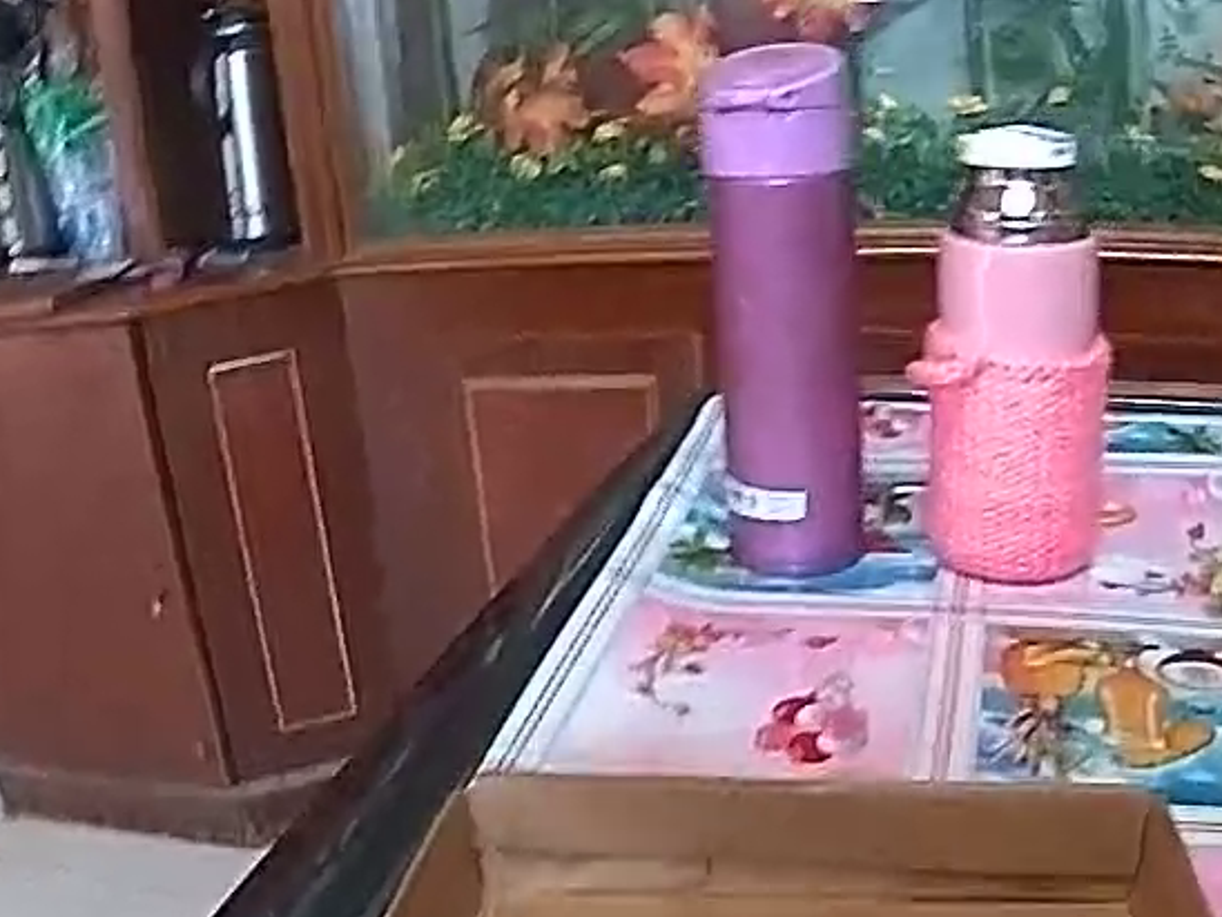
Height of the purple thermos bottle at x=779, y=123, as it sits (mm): 211
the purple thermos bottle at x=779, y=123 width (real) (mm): 58
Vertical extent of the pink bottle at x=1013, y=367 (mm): 176
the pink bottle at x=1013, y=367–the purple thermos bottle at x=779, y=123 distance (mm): 134
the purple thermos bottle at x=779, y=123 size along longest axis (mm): 227
